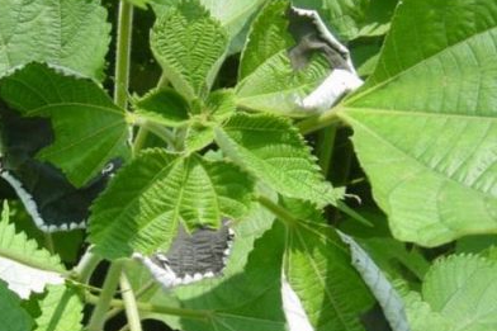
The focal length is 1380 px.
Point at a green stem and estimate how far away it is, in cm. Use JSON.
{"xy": [156, 308], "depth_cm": 63.9}
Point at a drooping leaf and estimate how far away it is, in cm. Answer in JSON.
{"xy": [10, 24], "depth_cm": 65.9}
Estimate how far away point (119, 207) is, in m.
0.509
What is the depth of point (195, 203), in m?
0.503
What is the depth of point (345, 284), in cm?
55.2
